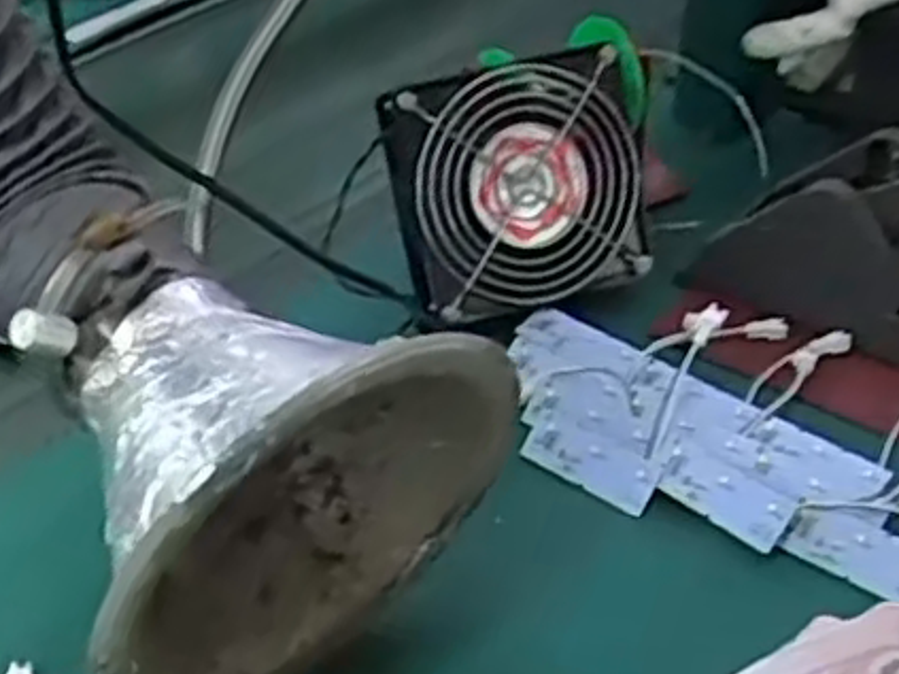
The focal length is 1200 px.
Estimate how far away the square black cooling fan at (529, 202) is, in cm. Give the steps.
Edge pixels: (394, 208), (643, 153)
True span ≈ 13.1 cm
Span in pixels = √((643 - 394)² + (208 - 153)²) = 255 px
Distance from the camera = focal length · true span / span in pixels = 1200 · 13.1 / 255 = 61.6 cm
